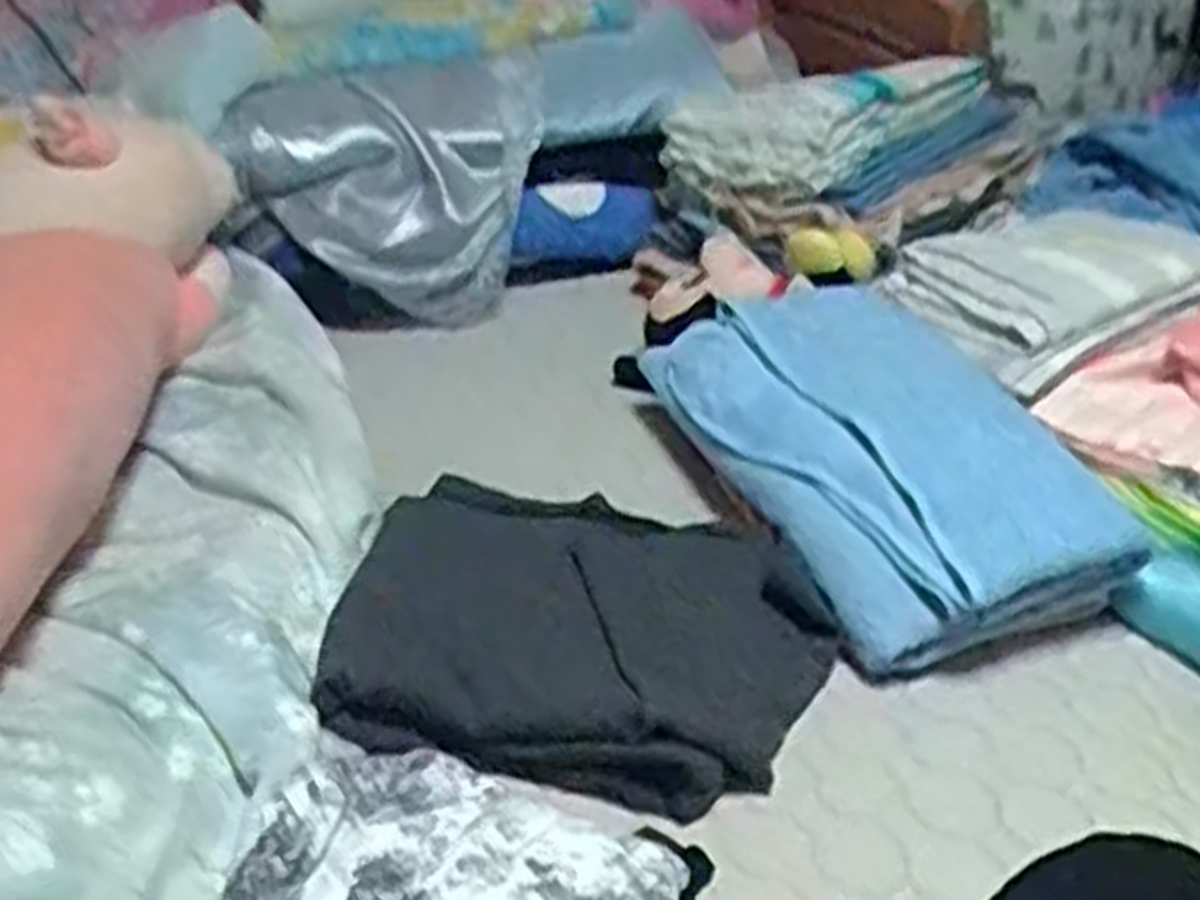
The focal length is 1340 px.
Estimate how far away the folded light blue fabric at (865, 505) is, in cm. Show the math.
Endpoints: (774, 299), (1030, 630)
Actual size: about 29.0 cm
Size in the image = sqrt((1030 - 774)^2 + (630 - 299)^2) = 418 px
Distance from the camera = focal length * actual size / size in the image = 1340 * 29.0 / 418 = 93.0 cm
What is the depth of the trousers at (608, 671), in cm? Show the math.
Endpoints: (345, 588), (813, 700)
Actual size: about 30.1 cm
Size in the image = sqrt((813 - 345)^2 + (700 - 588)^2) = 481 px
Distance from the camera = focal length * actual size / size in the image = 1340 * 30.1 / 481 = 83.9 cm
